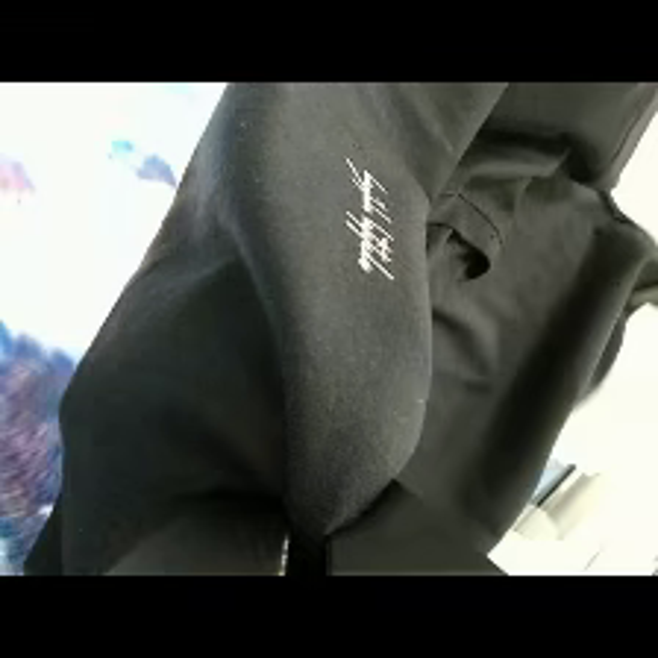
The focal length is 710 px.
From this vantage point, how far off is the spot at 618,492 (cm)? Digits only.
62.5
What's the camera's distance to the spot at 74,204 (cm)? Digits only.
23.6
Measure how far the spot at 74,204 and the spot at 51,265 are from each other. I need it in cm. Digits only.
2.3
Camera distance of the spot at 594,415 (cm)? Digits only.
58.5
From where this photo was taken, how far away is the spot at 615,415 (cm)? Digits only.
61.0
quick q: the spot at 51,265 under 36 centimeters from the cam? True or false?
true
